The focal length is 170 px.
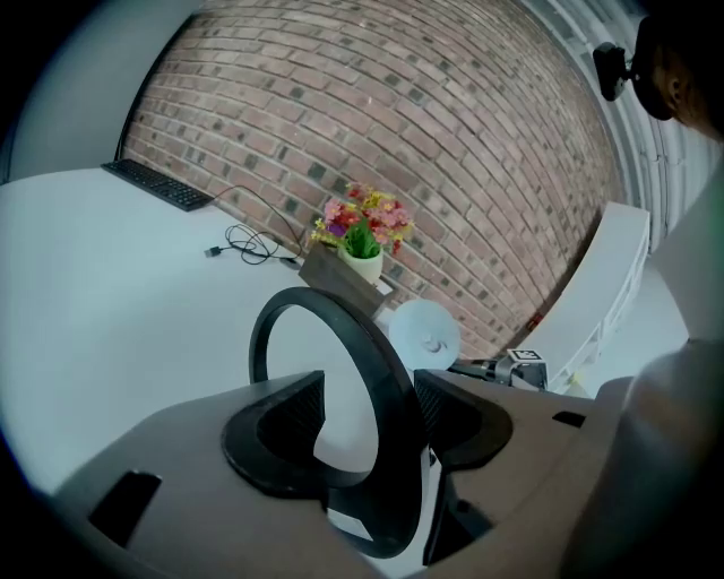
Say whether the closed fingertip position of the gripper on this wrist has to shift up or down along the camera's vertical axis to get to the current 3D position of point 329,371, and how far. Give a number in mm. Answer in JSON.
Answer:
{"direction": "down", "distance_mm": 65}

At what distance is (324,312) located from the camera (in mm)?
96

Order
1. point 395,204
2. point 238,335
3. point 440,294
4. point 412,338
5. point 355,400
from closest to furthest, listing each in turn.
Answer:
point 238,335 → point 355,400 → point 395,204 → point 412,338 → point 440,294

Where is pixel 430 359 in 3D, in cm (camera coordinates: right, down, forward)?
(13.0, 14.1, 31.7)

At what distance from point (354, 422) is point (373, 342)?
173mm

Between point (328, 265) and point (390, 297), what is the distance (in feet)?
0.507

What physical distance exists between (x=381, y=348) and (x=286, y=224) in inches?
19.47

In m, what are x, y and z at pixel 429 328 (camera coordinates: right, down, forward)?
(0.127, 0.079, 0.324)

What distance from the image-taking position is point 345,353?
27.7 cm

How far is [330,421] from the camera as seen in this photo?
0.167 meters

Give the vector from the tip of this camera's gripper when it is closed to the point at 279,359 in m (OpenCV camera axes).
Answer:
(-0.117, 0.037, 0.087)

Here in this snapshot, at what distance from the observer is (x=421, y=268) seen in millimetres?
544

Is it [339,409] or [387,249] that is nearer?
[339,409]

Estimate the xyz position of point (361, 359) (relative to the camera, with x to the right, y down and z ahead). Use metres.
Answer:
(-0.002, 0.036, 0.084)

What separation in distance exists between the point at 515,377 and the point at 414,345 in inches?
7.84

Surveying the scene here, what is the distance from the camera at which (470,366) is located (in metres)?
0.305

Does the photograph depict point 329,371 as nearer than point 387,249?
Yes

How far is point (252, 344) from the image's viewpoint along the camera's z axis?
13.2 cm

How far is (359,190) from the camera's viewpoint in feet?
1.040

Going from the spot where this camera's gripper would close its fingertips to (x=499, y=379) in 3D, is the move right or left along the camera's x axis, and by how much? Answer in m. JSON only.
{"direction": "right", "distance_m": 0.232}

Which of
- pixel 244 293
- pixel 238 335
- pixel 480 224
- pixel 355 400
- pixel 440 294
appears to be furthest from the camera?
pixel 440 294

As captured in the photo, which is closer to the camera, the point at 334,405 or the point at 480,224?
the point at 334,405

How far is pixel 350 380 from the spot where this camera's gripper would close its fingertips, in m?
0.153

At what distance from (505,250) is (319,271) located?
0.649 metres

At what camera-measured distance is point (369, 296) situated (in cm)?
32.7

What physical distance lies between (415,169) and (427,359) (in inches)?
19.12

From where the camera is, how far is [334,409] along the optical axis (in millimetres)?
182
